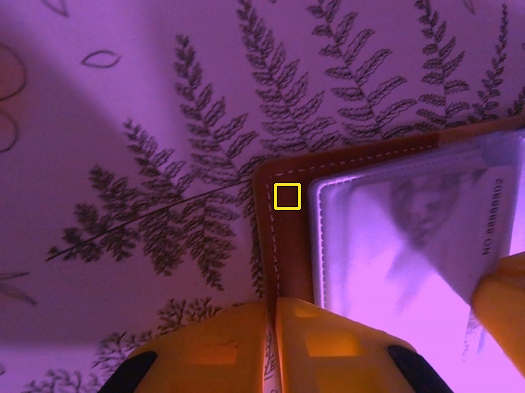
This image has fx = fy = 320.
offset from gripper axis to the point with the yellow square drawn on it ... Right by 0 centimeters, then up by 4 centimeters.
